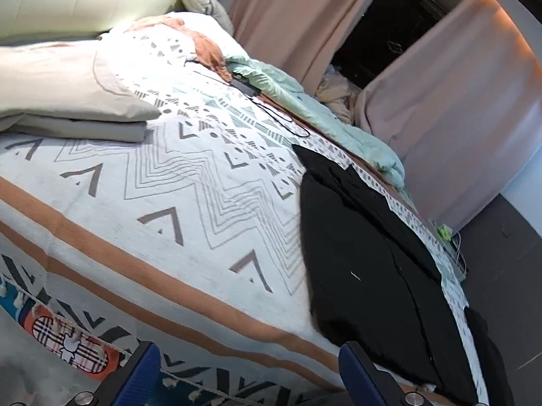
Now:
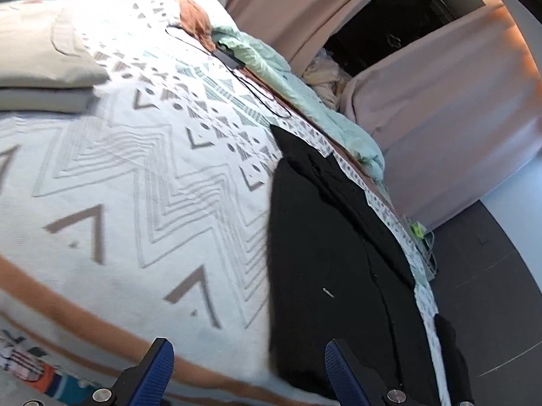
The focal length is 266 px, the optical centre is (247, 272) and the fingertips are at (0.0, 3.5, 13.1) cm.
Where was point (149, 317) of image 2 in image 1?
[219, 281]
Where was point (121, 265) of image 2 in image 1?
[195, 246]
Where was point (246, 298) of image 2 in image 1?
[288, 275]
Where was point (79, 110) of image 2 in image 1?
[139, 140]
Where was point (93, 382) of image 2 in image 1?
[167, 350]
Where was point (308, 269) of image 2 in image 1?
[337, 258]
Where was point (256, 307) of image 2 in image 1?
[297, 282]
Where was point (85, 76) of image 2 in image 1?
[142, 112]
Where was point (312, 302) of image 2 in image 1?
[342, 281]
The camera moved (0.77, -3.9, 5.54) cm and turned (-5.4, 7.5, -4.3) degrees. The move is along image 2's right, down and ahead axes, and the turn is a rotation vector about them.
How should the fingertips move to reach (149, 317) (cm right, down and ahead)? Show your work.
Same point in image 1: (219, 281)
Lens distortion: small
With the camera's turn undone = (219, 281) rotated by (5.4, -7.5, 4.3) degrees = (183, 252)
Disparity in y = 252 − 317 = -65 px
Pixels from centre = 252 − 272 = -20 px
Depth = (focal length × move down − pixels from centre × move ahead) ÷ disparity = (266 × (-3.9) − (-20) × 5.54) ÷ (-65) = (-1037.4 − (-110.8)) ÷ (-65) = -926.6 ÷ (-65) = 14.3 cm
Right of the camera ≈ -5.6 cm
Down from the camera ≈ 2.6 cm
From the fingertips = (right, down, depth) − fingertips = (-5.6, 2.6, 14.3) − (0.0, 3.5, 13.1) = (-5.6, -0.9, 1.2) cm
Would closing now pinch that exact spot? no
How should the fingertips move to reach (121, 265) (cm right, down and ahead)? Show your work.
Same point in image 1: (195, 246)
Lens distortion: small
With the camera's turn undone = (195, 246) rotated by (5.4, -7.5, 4.3) degrees = (160, 214)
Disparity in y = 214 − 265 = -51 px
Pixels from centre = 214 − 272 = -58 px
Depth = (focal length × move down − pixels from centre × move ahead) ÷ disparity = (266 × (-3.9) − (-58) × 5.54) ÷ (-51) = (-1037.4 − (-321.32)) ÷ (-51) = -716.08 ÷ (-51) = 14.0 cm
Right of the camera ≈ -7.1 cm
Down from the camera ≈ -0.4 cm
From the fingertips = (right, down, depth) − fingertips = (-7.1, -0.4, 14.0) − (0.0, 3.5, 13.1) = (-7.1, -3.9, 0.9) cm
Would closing now pinch that exact spot? no
